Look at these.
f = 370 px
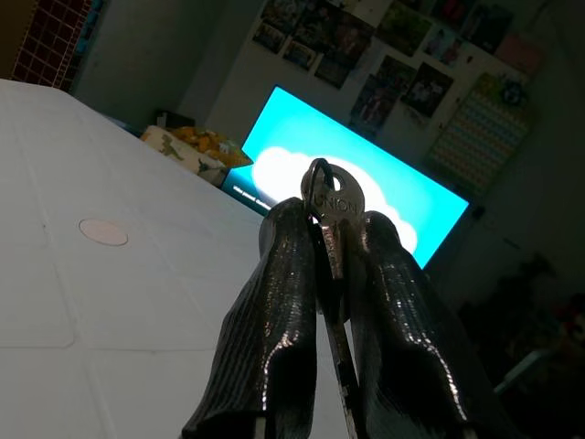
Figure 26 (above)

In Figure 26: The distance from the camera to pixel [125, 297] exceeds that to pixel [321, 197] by 20.3 centimetres.
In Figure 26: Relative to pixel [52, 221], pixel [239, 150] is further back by 95.3 centimetres.
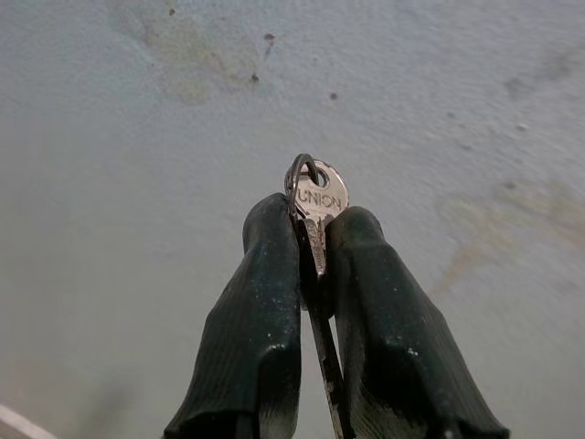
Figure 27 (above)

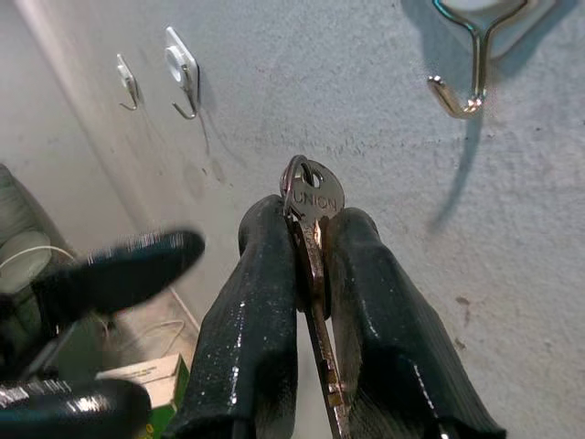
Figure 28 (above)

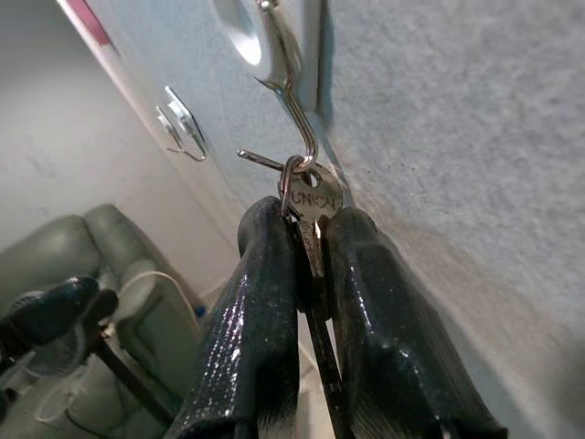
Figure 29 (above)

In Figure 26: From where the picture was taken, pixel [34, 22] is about 107.3 centimetres away.
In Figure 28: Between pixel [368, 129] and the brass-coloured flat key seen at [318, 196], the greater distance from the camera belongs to pixel [368, 129].
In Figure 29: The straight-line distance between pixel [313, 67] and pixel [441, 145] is 3.6 centimetres.
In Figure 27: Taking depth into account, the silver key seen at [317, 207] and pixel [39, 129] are 33.3 centimetres apart.
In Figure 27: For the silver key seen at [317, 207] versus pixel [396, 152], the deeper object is pixel [396, 152].
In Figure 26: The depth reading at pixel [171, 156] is 109.5 centimetres.
